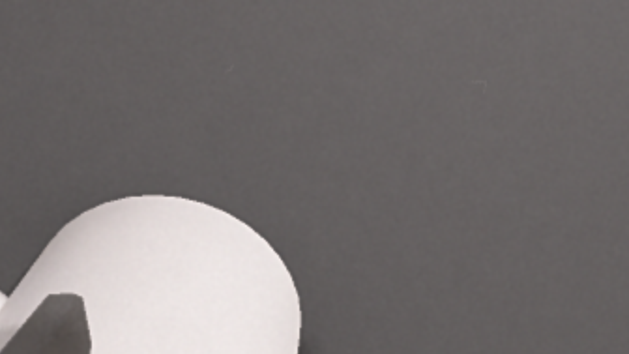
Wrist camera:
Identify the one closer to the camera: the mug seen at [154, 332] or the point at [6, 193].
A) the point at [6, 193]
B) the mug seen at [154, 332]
B
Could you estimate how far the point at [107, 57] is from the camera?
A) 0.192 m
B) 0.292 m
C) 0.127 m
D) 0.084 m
A
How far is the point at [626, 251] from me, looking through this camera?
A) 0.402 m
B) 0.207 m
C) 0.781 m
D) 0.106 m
B
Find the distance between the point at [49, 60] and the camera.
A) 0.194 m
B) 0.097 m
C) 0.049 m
A
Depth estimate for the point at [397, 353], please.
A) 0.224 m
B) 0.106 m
A
